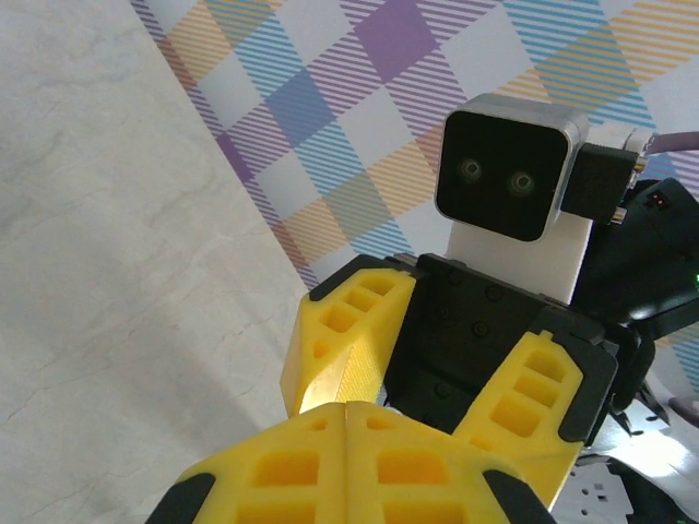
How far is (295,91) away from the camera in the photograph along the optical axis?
65.5cm

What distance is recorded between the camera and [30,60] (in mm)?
444

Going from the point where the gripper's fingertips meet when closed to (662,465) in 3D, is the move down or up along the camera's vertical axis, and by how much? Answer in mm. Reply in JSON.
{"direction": "down", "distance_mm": 100}

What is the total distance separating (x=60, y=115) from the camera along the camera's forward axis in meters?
0.447

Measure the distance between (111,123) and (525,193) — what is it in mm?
507

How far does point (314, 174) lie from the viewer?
2.269 ft

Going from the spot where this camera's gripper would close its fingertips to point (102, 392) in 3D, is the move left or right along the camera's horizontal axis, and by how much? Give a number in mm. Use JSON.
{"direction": "left", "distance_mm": 208}

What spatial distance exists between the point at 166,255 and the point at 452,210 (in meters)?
0.402

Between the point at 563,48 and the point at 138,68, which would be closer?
the point at 563,48

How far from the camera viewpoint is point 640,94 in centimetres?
52.1

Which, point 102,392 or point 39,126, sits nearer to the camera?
point 102,392

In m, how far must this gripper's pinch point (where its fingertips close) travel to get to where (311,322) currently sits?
0.043

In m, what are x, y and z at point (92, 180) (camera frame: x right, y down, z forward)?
(-0.263, -0.087, 0.445)

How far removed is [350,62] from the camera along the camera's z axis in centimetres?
61.5

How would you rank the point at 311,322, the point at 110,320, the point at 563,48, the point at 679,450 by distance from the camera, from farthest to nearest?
the point at 563,48 > the point at 110,320 > the point at 679,450 > the point at 311,322

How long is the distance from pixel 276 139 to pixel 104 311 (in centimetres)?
39.9

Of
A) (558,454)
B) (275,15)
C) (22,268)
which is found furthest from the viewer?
(275,15)

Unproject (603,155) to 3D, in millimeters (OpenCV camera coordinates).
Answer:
(79, -33, 130)

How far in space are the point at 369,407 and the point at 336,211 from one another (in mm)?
627

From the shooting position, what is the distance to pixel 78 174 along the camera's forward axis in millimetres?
435

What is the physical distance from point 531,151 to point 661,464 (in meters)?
0.270

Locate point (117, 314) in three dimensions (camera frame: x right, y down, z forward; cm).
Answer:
(-21.5, 4.9, 40.6)

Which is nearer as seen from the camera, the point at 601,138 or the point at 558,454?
the point at 558,454

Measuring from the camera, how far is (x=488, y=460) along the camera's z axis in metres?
0.066

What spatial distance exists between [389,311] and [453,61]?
1.753 ft

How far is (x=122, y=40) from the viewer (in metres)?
0.575

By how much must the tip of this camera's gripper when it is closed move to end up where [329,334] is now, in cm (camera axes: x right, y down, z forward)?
(-0.5, -1.4, 3.4)
